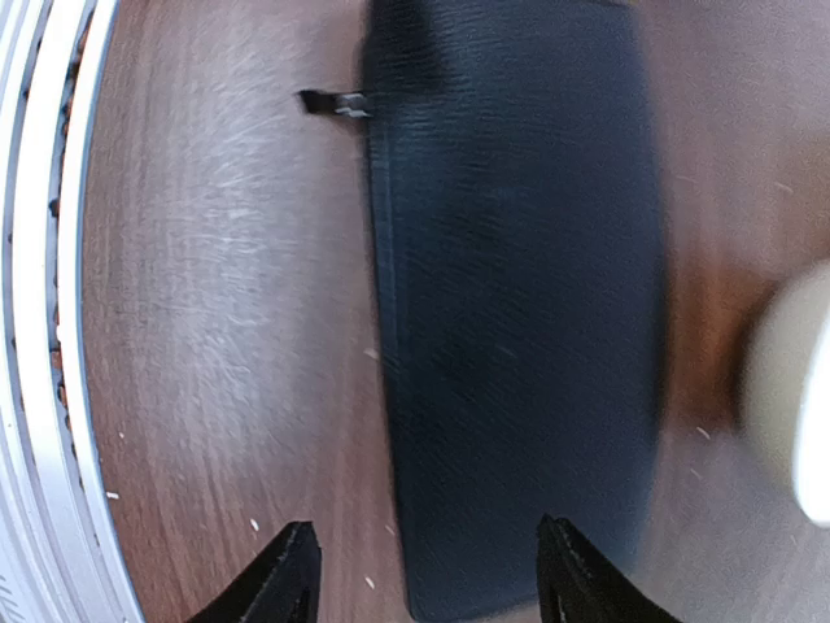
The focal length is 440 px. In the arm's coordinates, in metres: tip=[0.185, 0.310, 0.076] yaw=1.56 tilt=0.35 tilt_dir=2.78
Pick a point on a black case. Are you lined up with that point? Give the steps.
Black case: at (514, 171)
Spot straight below the gripper: (405, 442)
Gap right in the picture: about 0.041 m
Gap up in the picture: about 0.097 m
Picture right, in the arm's axes = (cos(yaw), sin(yaw)) = (cos(1.56), sin(1.56)) = (0.011, 1.000)
Picture up, in the arm's axes = (-sin(yaw), cos(yaw)) = (-1.000, 0.011)
Move = gap right * picture right + gap up * picture up = 0.041 * (0.011, 1.000) + 0.097 * (-1.000, 0.011) = (-0.097, 0.042) m
New position = tip + move = (0.185, 0.310) + (-0.097, 0.042) = (0.088, 0.352) m
Distance to move = sqrt((-0.097)^2 + 0.042^2) = 0.106 m
Lined up (within 0.02 m)? 0.106 >= 0.02, so no
